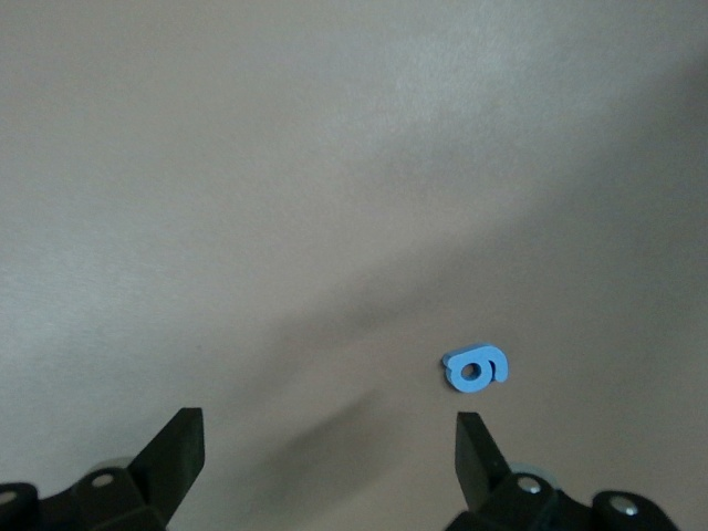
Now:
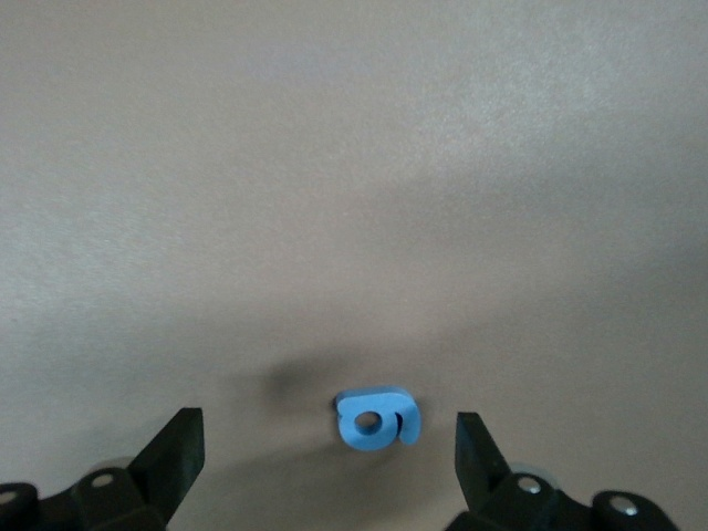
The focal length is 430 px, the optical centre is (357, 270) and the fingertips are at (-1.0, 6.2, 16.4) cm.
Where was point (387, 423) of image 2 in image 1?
[484, 369]
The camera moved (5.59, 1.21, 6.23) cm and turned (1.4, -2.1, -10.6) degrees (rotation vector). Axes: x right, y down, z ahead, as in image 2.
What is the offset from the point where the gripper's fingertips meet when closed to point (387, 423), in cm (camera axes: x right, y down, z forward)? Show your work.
In image 1: (484, 369)
Lens distortion: small
Without the rotation = (484, 369) rotated by (-1.4, 2.1, 10.6) degrees = (480, 405)
Disparity in x = 480 - 387 = 93 px
Pixels from centre = 480 - 357 = 123 px
Depth = (focal length * move right - pixels from centre * move ahead) / disparity = (430 * 5.59 - 123 * 6.23) / 93 = (2403.7 - 766.29) / 93 = 1637.41 / 93 = 17.6 cm
Right of the camera = (x - centre x) * depth / focal length = (387 - 357) * 17.6 / 430 = 1.2 cm
Down from the camera = (y - centre y) * depth / focal length = (423 - 270) * 17.6 / 430 = 6.3 cm
From the fingertips = (right, down, depth) - fingertips = (1.2, 6.3, 17.6) - (-1.0, 6.2, 16.4) = (2.2, 0.1, 1.2) cm
Would the fingertips close on that exact spot? maybe
